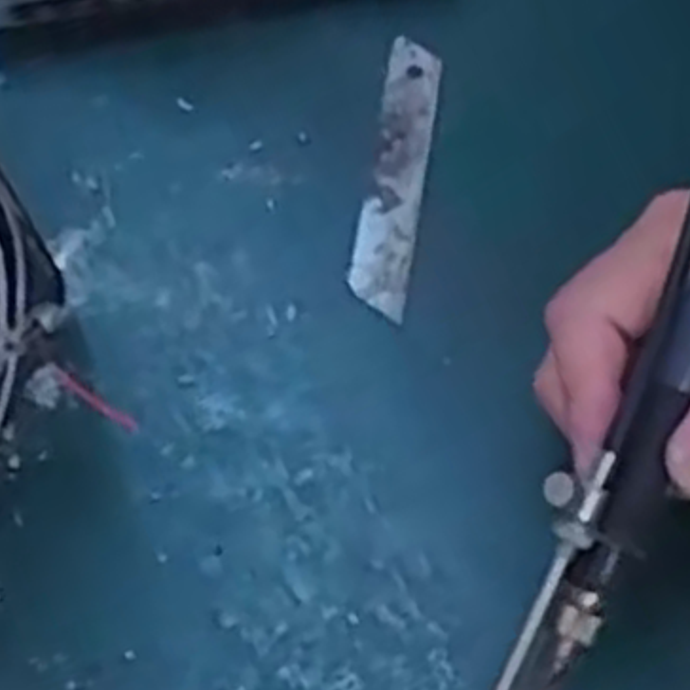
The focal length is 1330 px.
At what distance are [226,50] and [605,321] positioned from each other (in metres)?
0.188

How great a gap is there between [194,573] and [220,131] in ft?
0.474

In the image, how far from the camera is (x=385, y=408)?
390 mm

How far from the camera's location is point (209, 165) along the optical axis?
0.431 meters

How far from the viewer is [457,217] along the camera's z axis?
417 millimetres

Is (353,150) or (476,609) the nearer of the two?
(476,609)

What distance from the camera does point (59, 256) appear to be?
0.422 m

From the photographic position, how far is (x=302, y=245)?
0.415 metres

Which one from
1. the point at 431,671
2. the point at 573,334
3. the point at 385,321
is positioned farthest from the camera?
the point at 385,321

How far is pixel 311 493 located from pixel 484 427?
2.06 inches

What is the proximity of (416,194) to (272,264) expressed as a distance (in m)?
0.051

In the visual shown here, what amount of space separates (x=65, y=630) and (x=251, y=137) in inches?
6.42

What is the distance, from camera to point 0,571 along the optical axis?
0.379 meters

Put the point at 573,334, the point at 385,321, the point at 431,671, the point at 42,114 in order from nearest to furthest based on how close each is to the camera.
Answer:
the point at 573,334, the point at 431,671, the point at 385,321, the point at 42,114

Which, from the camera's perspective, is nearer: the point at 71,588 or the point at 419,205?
the point at 71,588

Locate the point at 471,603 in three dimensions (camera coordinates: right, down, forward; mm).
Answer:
(34, 70, 363)

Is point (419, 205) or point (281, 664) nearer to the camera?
point (281, 664)

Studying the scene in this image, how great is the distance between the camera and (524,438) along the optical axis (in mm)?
378

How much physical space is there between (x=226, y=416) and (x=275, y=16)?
14.2 centimetres

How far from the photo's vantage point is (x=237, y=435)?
392mm

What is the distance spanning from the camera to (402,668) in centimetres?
36.0

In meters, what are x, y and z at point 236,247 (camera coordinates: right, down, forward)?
(-0.034, -0.030, 0.416)

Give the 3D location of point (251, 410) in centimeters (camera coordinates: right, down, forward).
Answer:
(-2.7, 1.9, 39.4)
